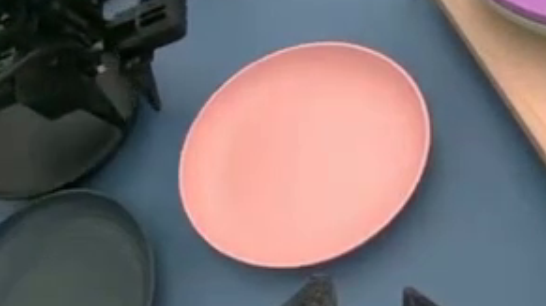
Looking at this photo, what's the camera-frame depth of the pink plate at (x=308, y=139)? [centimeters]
It's 47 centimeters away.
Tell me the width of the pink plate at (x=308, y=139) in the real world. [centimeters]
It measures about 19 centimeters.
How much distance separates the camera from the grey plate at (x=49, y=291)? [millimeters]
About 480 millimeters.
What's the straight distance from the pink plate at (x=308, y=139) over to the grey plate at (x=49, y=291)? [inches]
roughly 9 inches
